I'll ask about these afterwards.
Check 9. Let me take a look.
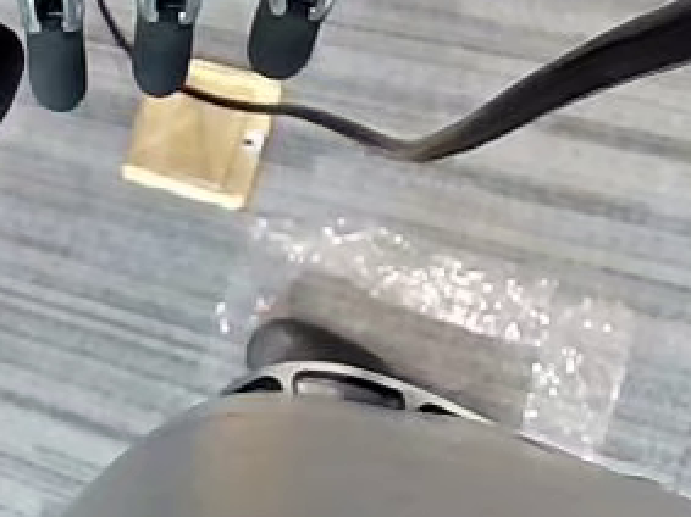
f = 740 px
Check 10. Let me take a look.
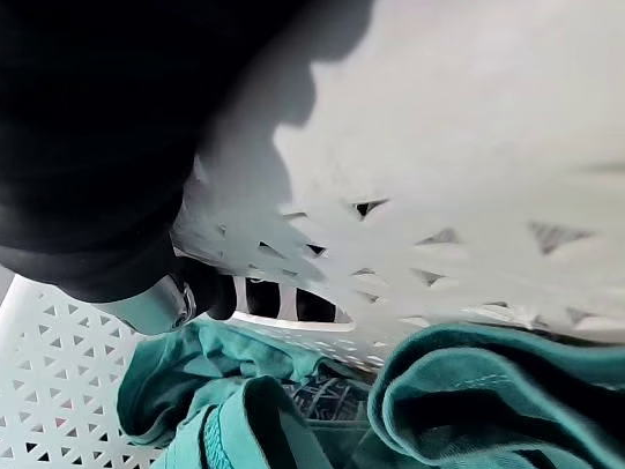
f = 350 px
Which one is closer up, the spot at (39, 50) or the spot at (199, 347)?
The spot at (39, 50).
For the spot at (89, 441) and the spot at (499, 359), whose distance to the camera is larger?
The spot at (89, 441).
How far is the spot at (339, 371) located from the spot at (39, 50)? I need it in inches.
6.4 inches.
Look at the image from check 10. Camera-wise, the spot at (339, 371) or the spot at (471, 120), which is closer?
The spot at (471, 120).
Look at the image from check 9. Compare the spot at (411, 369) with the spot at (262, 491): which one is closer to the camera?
The spot at (262, 491).
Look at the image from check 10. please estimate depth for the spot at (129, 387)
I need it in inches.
7.7 inches.
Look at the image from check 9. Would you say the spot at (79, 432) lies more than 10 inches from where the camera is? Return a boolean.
True
